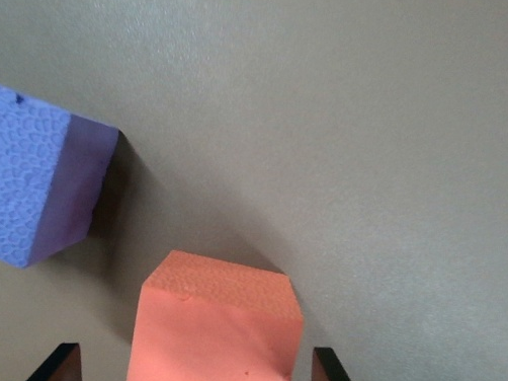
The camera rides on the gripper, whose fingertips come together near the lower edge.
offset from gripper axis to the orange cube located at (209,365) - 0.2 in to the right / 0.4 in up
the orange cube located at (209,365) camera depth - 5.6 in
